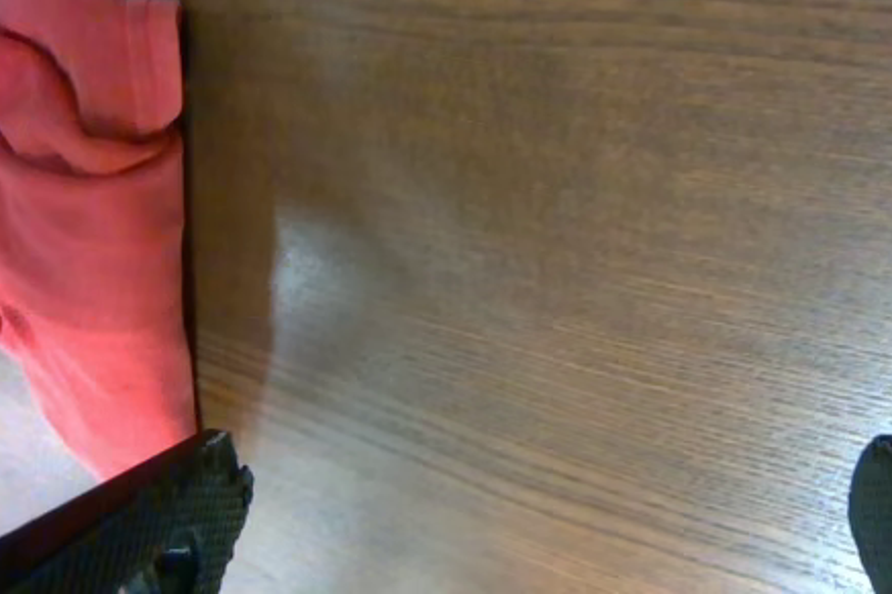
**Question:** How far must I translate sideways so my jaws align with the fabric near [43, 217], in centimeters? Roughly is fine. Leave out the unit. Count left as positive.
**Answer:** 18

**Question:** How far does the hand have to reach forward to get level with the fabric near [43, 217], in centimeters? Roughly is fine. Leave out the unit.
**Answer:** 14

